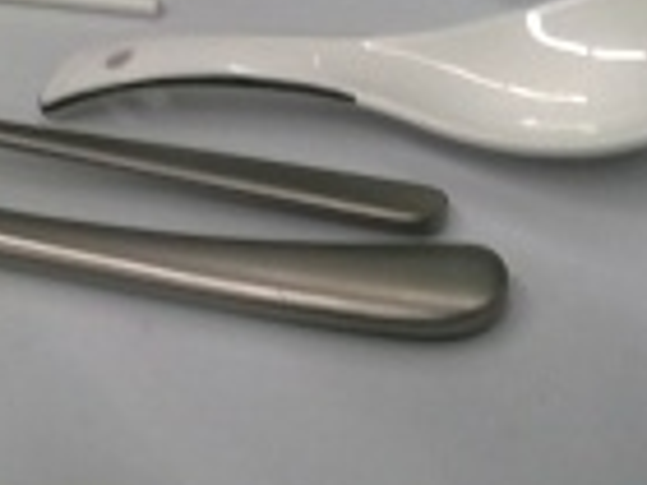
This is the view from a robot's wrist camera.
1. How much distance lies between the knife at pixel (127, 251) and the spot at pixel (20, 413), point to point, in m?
Roughly 0.033m in a straight line.
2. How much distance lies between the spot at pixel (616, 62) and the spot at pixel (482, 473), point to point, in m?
Roughly 0.078m in a straight line.
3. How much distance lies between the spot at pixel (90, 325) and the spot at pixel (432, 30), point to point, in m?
Roughly 0.096m in a straight line.
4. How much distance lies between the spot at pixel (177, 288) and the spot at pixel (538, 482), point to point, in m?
Roughly 0.064m in a straight line.
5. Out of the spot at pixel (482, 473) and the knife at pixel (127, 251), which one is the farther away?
It's the knife at pixel (127, 251).
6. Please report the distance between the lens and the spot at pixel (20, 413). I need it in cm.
15.8cm or so.
